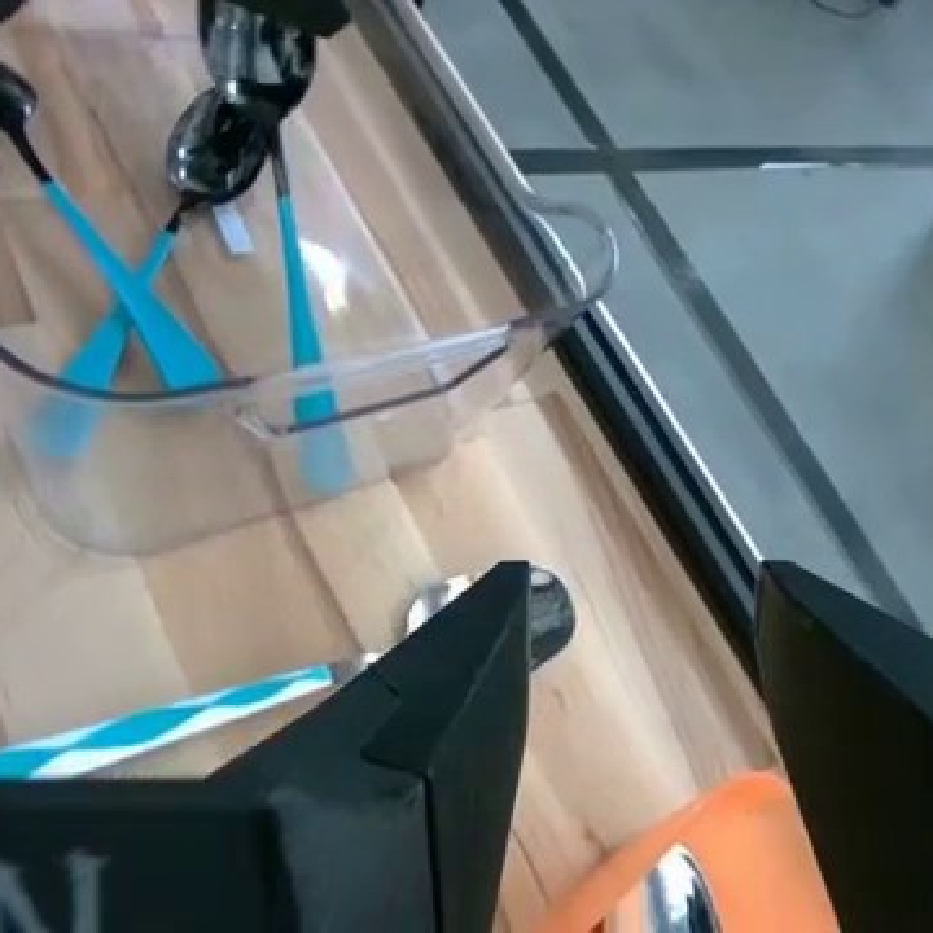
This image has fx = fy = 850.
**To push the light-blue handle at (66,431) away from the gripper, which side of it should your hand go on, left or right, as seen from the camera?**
Right.

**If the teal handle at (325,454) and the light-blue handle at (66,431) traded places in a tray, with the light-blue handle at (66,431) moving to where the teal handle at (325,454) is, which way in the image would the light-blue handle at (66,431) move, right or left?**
Right.

